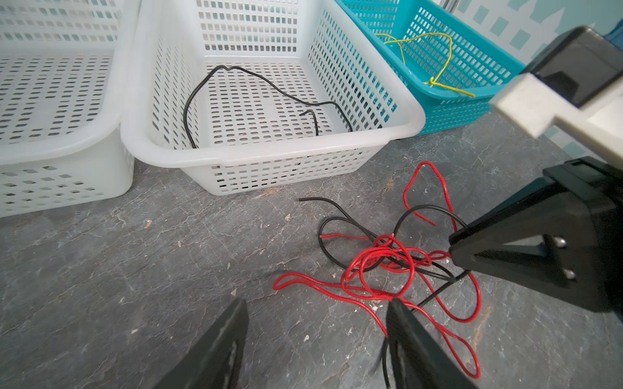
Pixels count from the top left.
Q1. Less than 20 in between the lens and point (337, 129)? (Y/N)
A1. Y

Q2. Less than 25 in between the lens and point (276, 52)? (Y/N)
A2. Y

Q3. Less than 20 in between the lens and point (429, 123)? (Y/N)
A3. Y

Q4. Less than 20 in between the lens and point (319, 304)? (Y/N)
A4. Y

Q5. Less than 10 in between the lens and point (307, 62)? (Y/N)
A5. N

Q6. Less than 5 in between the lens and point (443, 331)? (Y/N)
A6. N

